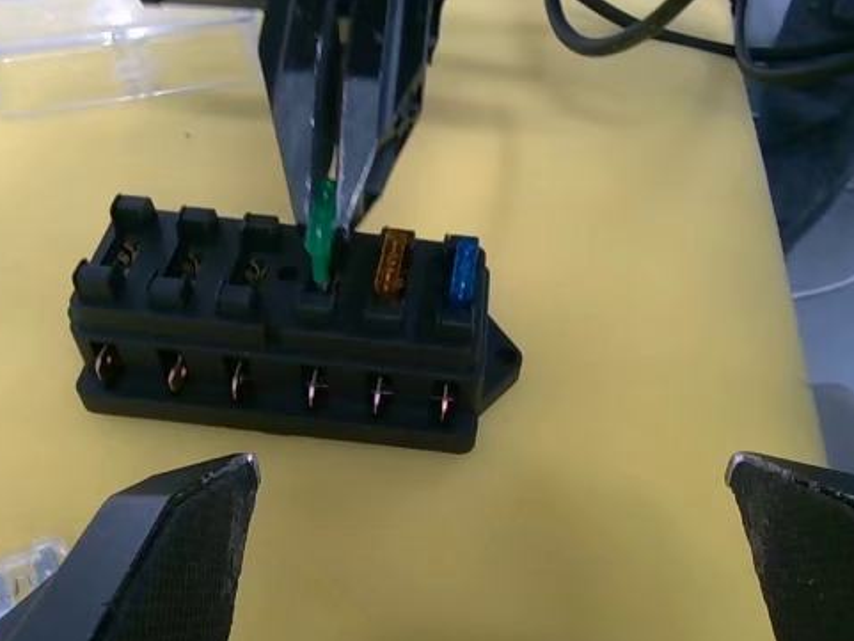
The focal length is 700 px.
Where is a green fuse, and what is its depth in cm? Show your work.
Location: (324, 213)
Opposite edges: (314, 282), (325, 181)
Size in pixels = √((325 - 314)² + (282 - 181)²) = 102 px
Physical size ≈ 2.1 cm
Distance from the camera = focal length · physical size / size in pixels = 700 · 2.1 / 102 = 14.4 cm
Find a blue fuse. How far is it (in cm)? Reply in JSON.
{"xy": [466, 263], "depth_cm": 15.1}
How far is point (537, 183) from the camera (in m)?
0.233
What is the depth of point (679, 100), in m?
0.269
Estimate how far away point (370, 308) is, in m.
0.147
